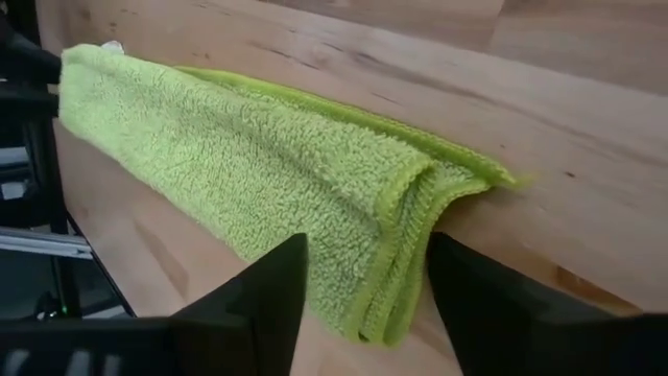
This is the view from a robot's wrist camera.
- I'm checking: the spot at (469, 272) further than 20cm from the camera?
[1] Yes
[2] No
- [2] No
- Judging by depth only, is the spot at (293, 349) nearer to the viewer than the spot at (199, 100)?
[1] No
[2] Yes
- [2] Yes
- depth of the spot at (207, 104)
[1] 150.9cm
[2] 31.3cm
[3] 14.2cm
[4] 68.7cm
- [3] 14.2cm
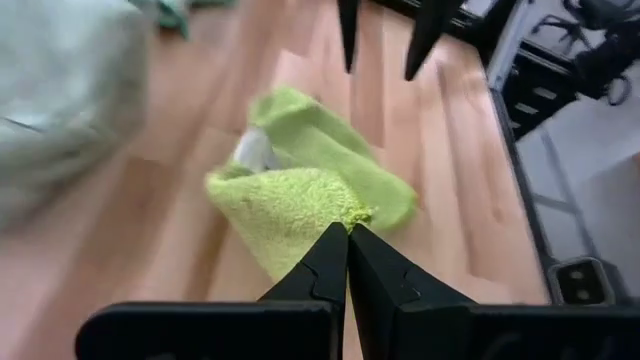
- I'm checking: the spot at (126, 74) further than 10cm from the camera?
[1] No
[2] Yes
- [2] Yes
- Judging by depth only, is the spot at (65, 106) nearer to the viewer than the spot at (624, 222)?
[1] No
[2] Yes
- [2] Yes
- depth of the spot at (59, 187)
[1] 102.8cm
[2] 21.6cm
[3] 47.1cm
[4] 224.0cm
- [2] 21.6cm
